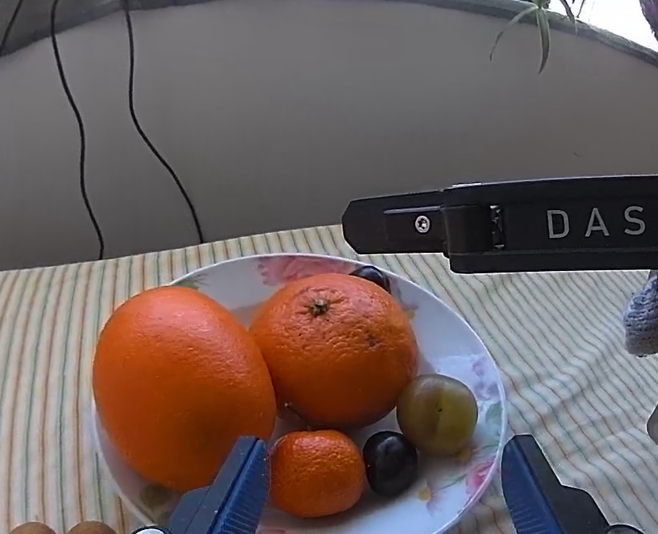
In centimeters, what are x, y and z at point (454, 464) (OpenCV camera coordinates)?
(4.9, 7.9, 17.7)

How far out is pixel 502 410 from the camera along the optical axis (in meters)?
0.190

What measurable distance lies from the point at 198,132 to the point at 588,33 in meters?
0.471

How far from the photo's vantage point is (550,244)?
0.100 meters

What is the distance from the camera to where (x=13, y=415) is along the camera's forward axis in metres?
0.202

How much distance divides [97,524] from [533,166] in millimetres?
612

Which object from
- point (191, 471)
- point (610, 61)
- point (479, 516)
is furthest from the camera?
point (610, 61)

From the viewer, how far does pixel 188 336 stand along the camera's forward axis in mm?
149

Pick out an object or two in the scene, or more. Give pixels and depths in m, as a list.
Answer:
- floral plate [459,338]: 0.231 m
- small mandarin [315,472]: 0.157 m
- green plum [438,415]: 0.176 m

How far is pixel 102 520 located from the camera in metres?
0.167

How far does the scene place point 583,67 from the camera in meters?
0.521

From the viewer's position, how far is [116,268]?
306 mm

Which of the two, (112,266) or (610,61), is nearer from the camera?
(112,266)

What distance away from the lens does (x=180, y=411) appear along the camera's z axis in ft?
0.453

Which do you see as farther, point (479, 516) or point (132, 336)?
point (479, 516)

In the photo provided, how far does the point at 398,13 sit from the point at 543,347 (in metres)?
0.351

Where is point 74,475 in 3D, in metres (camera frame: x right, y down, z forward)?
(-0.117, 0.088, 0.182)

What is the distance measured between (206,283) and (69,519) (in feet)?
0.453
